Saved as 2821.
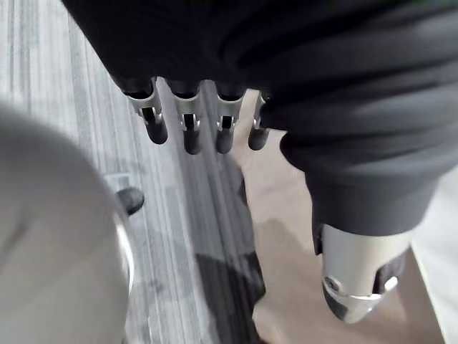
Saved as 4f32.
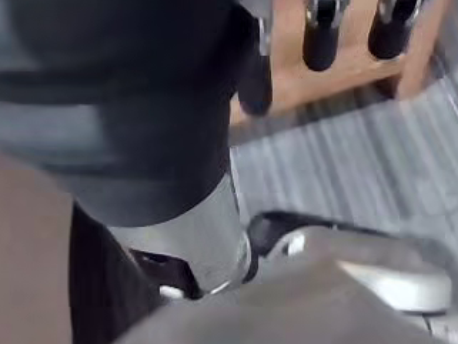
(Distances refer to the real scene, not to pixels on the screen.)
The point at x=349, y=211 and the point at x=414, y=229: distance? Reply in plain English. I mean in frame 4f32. Approximately 3.7in.
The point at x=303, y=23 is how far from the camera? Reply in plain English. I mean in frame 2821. The point at x=303, y=23 sits about 1.7in away.
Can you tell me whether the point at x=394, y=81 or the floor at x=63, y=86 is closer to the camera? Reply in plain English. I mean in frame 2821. That would be the point at x=394, y=81.
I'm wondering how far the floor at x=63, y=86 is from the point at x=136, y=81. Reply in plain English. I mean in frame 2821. Just about 27.4in.
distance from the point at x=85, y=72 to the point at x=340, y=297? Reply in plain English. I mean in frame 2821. Around 31.9in, point to point.
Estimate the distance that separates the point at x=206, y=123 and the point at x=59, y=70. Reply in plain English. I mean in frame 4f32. roughly 1.0in
